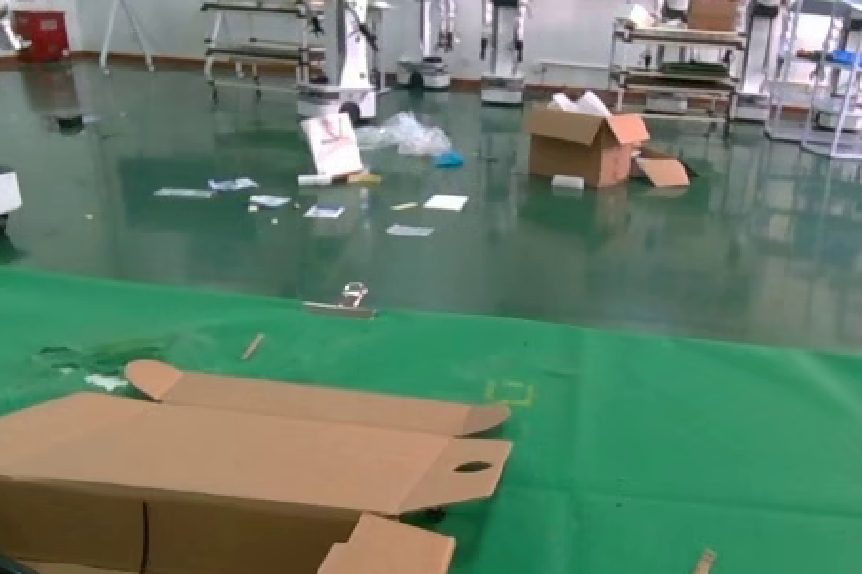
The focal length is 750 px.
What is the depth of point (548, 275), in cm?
299.9
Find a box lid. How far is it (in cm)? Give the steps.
Position in the image: (164, 382)
Edges: (125, 377), (498, 425)
Apparent span = √((498 - 125)² + (425 - 377)²) = 376 px
Real span ≈ 30.0 cm
Depth = focal length · real span / apparent span = 750 · 30.0 / 376 = 59.8 cm
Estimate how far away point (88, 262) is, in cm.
275.6
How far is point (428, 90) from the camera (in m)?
6.05
